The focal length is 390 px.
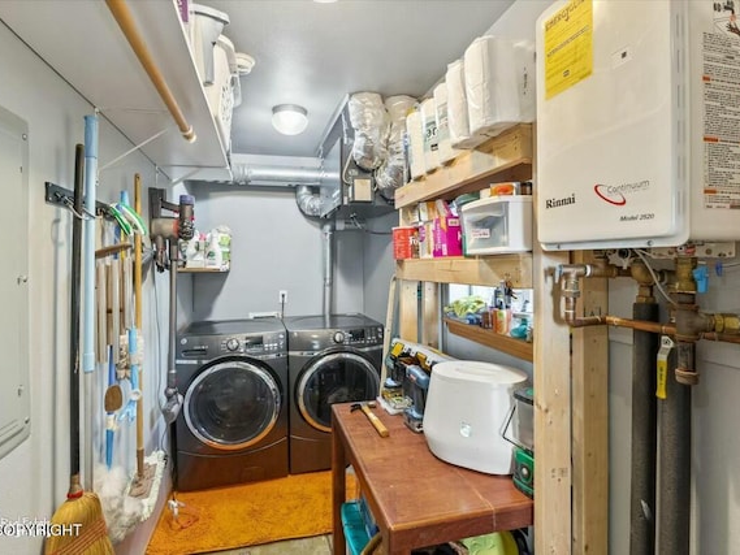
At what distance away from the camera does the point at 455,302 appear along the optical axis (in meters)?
1.98

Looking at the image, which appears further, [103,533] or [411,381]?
[411,381]

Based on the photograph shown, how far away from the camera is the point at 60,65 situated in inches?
42.8

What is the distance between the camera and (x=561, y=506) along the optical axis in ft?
3.83

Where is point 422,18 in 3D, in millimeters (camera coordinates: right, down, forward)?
(220, -1109, 1684)

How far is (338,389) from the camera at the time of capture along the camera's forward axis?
2940mm

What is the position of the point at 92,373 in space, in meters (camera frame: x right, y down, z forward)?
(-0.98, 0.34, 1.35)

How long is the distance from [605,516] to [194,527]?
217 centimetres

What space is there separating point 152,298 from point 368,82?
175 centimetres

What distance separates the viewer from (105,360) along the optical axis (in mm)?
1372

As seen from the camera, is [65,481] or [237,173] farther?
[237,173]

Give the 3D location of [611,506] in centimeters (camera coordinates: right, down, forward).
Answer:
(72, 69, 120)

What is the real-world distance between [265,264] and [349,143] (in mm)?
1652

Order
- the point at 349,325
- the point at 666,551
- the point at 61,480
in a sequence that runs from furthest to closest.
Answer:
1. the point at 349,325
2. the point at 61,480
3. the point at 666,551

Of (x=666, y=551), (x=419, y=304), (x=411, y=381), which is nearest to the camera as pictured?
(x=666, y=551)

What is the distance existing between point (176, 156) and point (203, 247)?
46.4 inches

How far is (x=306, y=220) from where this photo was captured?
376cm

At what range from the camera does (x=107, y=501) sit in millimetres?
1343

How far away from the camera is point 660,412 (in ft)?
3.12

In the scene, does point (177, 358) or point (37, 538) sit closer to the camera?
point (37, 538)

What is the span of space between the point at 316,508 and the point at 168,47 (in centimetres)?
254

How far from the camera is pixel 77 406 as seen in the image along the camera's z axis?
117 centimetres

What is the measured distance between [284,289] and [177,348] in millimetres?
1301
